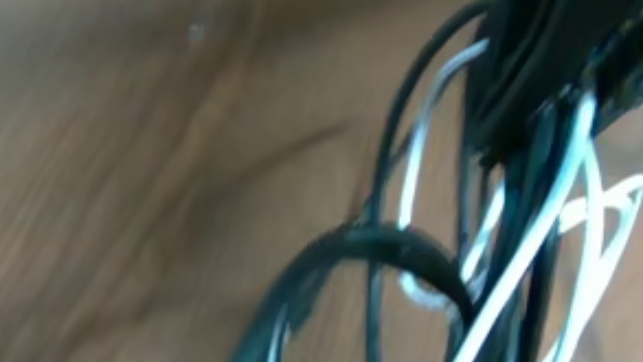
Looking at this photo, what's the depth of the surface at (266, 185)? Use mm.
387 mm.
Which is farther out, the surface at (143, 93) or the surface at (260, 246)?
The surface at (143, 93).
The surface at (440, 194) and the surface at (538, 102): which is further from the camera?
The surface at (440, 194).
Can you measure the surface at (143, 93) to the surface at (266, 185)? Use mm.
102 mm.
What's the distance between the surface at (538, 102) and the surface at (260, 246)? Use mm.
230 mm.
